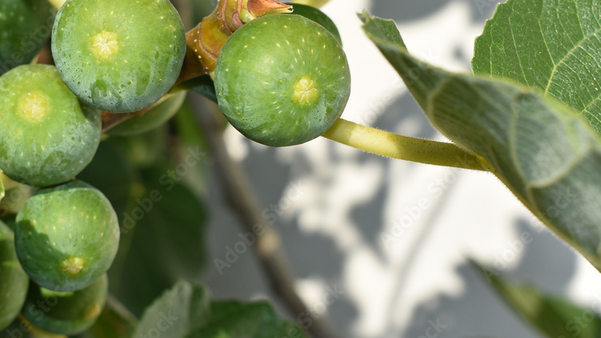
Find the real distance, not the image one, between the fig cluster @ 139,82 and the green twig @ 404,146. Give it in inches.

2.7 in

